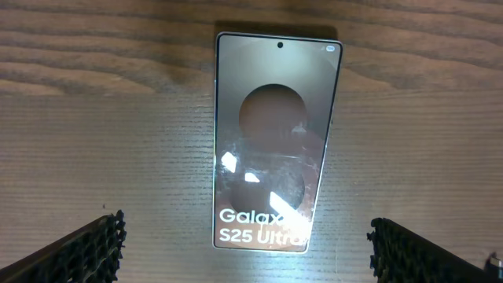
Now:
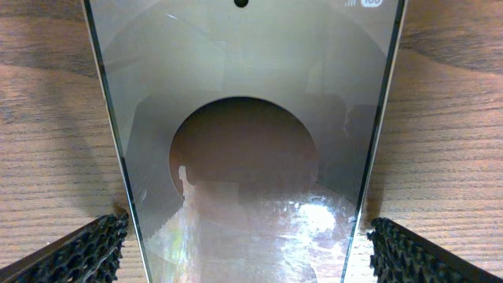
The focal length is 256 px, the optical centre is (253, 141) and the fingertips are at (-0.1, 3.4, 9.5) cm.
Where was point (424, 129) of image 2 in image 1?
[356, 106]
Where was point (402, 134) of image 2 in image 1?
[345, 108]
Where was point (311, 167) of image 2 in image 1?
[304, 119]
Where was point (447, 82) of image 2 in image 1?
[365, 84]
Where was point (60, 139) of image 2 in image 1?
[181, 102]
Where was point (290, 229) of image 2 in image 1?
[292, 153]
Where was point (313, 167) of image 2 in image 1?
[304, 119]
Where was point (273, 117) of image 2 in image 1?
[288, 93]
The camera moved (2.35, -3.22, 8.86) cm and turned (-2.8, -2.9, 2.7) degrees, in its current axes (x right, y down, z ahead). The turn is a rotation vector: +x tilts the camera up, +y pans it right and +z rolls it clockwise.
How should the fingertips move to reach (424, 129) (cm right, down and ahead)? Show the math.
In image 1: (356, 106)
Lens distortion: small
With the camera's turn undone = (356, 106) rotated by (2.8, 2.9, -2.7) degrees = (370, 87)
Parallax in x = 370 - 424 = -54 px
Pixels from centre = 370 - 253 = 117 px
Depth = (focal length * move right - pixels from centre * move ahead) / parallax = (256 * 2.35 - 117 * 8.86) / (-54) = (601.6 - 1036.62) / (-54) = -435.02 / (-54) = 8.1 cm
Right of the camera = (x - centre x) * depth / focal length = (424 - 253) * 8.1 / 256 = 5.4 cm
Down from the camera = (y - centre y) * depth / focal length = (129 - 141) * 8.1 / 256 = -0.4 cm
Offset = (right, down, depth) - fingertips = (5.4, -0.4, 8.1) - (-0.1, 3.4, 9.5) = (5.5, -3.8, -1.4) cm
Is that point where the fingertips would close? no
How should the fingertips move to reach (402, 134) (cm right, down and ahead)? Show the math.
In image 1: (345, 108)
Lens distortion: small
With the camera's turn undone = (345, 108) rotated by (2.8, 2.9, -2.7) degrees = (359, 90)
Parallax in y = 90 - 134 = -44 px
Pixels from centre = 90 - 141 = -51 px
Depth = (focal length * move down - pixels from centre * move ahead) / parallax = (256 * (-3.22) - (-51) * 8.86) / (-44) = (-824.32 - (-451.86)) / (-44) = -372.46 / (-44) = 8.5 cm
Right of the camera = (x - centre x) * depth / focal length = (402 - 253) * 8.5 / 256 = 4.9 cm
Down from the camera = (y - centre y) * depth / focal length = (134 - 141) * 8.5 / 256 = -0.2 cm
Offset = (right, down, depth) - fingertips = (4.9, -0.2, 8.5) - (-0.1, 3.4, 9.5) = (5.0, -3.6, -1.0) cm
Is that point where the fingertips would close? no
